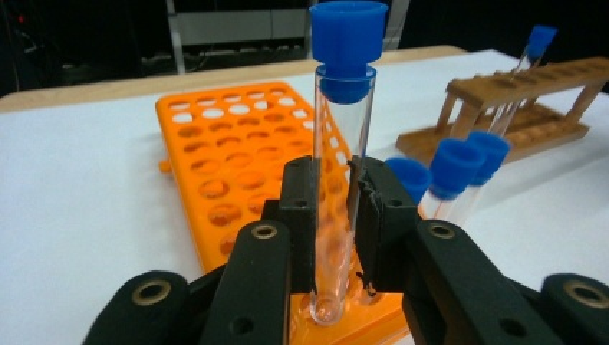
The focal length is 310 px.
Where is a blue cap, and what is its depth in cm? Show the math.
Pixel: (457, 161)
Opposite edges: (439, 197), (466, 142)
Apparent span = sqrt((466 - 439)^2 + (197 - 142)^2) = 61 px
Actual span ≈ 2.2 cm
Depth = focal length * actual span / apparent span = 310 * 2.2 / 61 = 11.2 cm
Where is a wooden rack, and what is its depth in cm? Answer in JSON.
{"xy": [542, 128], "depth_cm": 35.6}
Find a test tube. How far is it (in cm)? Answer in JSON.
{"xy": [348, 23], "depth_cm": 5.7}
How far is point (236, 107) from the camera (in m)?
0.270
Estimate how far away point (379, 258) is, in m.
0.078
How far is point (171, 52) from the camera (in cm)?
202.2
